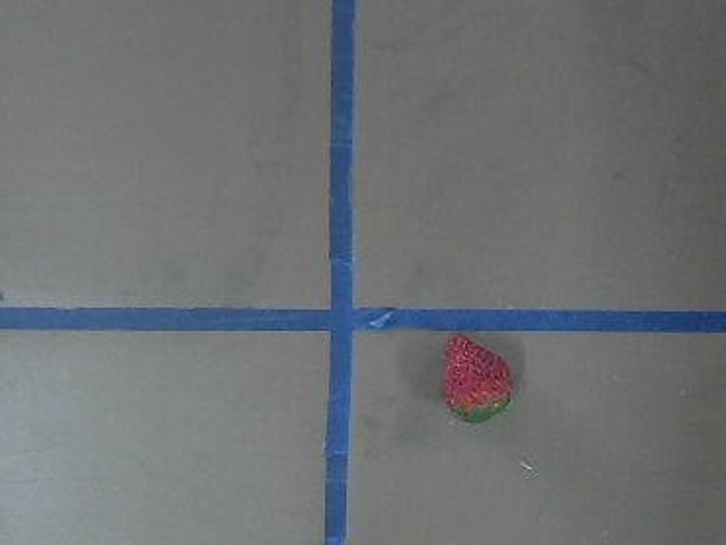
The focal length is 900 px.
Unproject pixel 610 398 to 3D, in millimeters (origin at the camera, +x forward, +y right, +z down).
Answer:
(415, 114, 58)

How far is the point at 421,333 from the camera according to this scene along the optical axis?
0.407 m

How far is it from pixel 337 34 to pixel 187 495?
0.214 meters

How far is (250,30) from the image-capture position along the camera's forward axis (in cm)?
39.2

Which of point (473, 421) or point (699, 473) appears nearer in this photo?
point (473, 421)

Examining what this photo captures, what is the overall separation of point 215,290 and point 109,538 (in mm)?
123

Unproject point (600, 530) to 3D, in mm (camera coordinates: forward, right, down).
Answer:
(418, 112, 122)

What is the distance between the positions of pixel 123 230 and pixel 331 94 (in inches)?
4.23

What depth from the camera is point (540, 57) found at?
1.318 ft

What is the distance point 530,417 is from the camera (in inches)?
16.26

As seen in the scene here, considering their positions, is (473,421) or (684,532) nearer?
(473,421)

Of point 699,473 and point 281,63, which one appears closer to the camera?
point 281,63

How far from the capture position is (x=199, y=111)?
15.48 inches

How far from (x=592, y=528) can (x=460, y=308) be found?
0.123m

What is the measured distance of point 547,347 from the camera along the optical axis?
41.1 cm

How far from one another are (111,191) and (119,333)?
0.062 m

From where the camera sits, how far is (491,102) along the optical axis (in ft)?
1.317

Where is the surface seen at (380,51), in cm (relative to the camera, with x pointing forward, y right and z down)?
(39.7, 0.8, -9.4)

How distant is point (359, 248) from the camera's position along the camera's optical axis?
1.319 feet

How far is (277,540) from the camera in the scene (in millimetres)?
408

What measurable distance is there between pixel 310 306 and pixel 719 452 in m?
0.204
